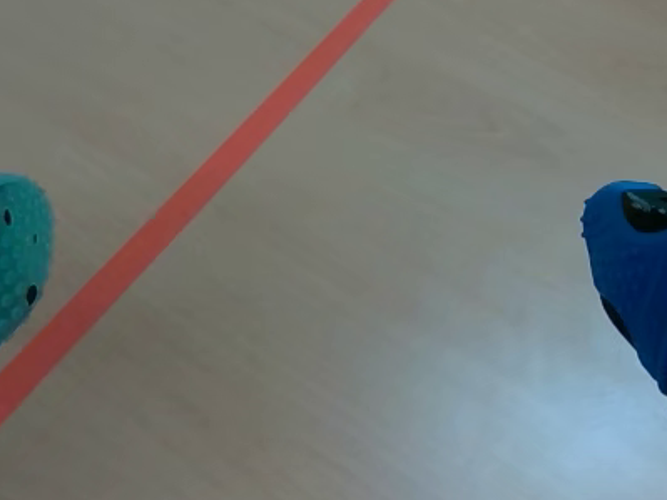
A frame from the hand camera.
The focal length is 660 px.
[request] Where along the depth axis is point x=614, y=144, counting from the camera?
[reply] 0.404 m
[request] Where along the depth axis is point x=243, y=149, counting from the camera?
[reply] 0.400 m
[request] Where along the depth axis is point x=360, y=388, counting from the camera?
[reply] 0.326 m
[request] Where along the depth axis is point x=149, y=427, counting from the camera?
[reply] 0.317 m
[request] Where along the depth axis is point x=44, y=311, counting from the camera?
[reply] 0.346 m
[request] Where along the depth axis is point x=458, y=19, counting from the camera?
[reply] 0.463 m
